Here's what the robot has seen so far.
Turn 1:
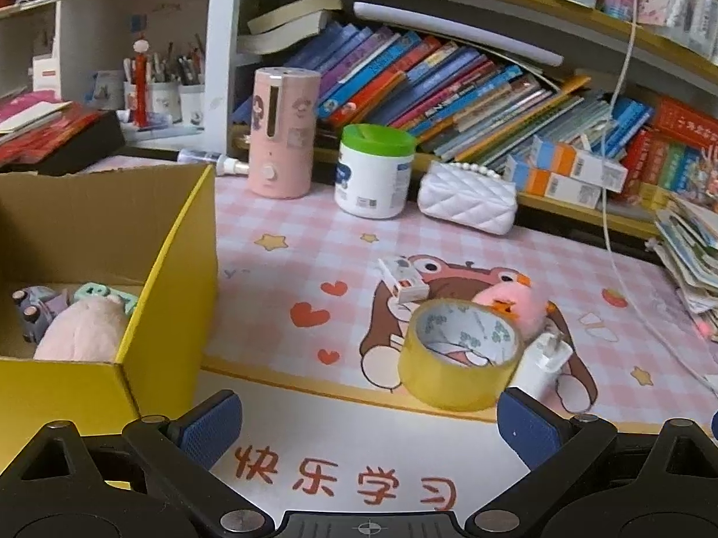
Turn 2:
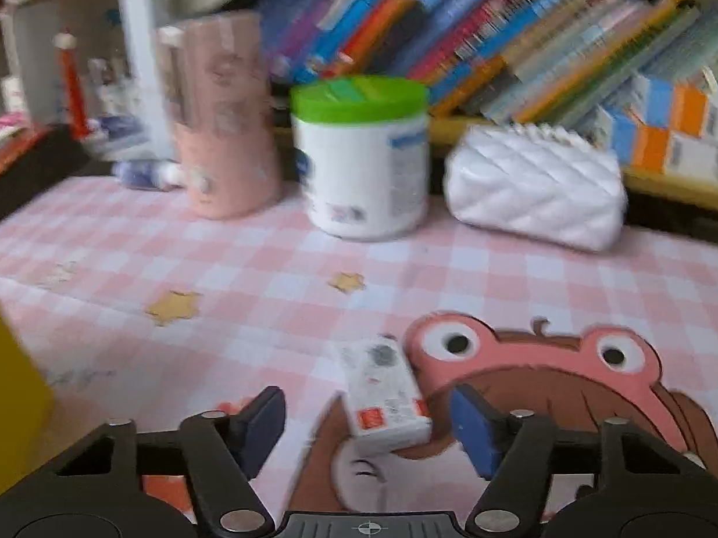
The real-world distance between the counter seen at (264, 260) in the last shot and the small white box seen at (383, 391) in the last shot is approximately 14.8 centimeters.
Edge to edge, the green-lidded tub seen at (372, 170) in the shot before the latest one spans 9.2 centimeters.
